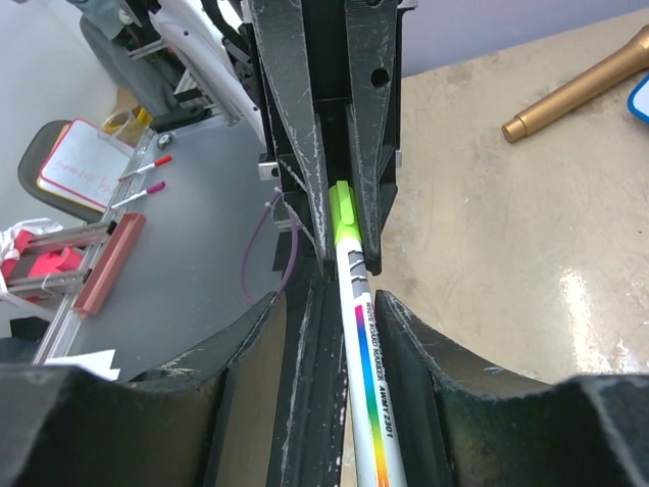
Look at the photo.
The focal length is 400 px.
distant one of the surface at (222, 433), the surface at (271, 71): the surface at (271, 71)
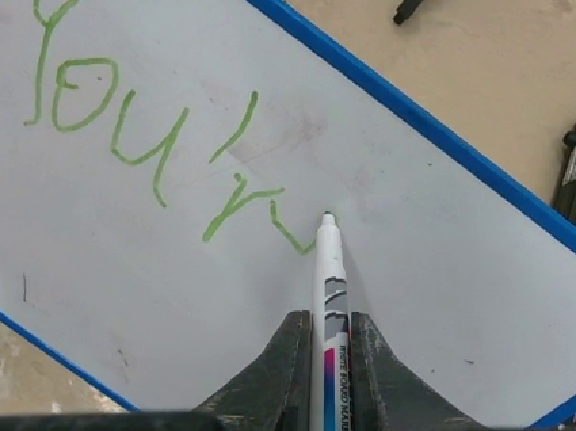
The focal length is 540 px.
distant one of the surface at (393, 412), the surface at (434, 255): the surface at (434, 255)
